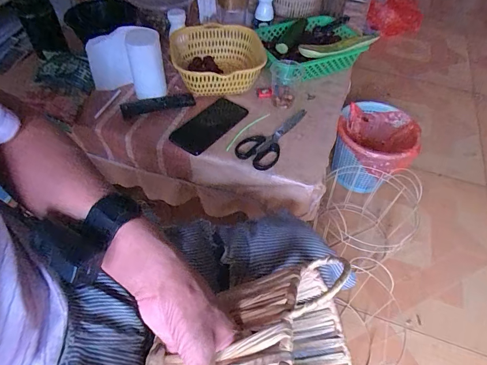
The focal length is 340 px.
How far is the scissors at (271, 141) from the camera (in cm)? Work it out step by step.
Edge pixels: (234, 150), (306, 113)
Real size parallel to the image plane: about 16.0 cm
Apparent size = sqrt((306 - 234)^2 + (150 - 113)^2) = 81 px
Distance = focal length * real size / apparent size = 340 * 16.0 / 81 = 67.2 cm
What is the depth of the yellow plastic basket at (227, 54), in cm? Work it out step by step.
Edge pixels: (170, 58), (267, 58)
Real size parallel to the image plane: about 21.7 cm
Apparent size = 267 - 170 = 97 px
Distance = focal length * real size / apparent size = 340 * 21.7 / 97 = 76.1 cm
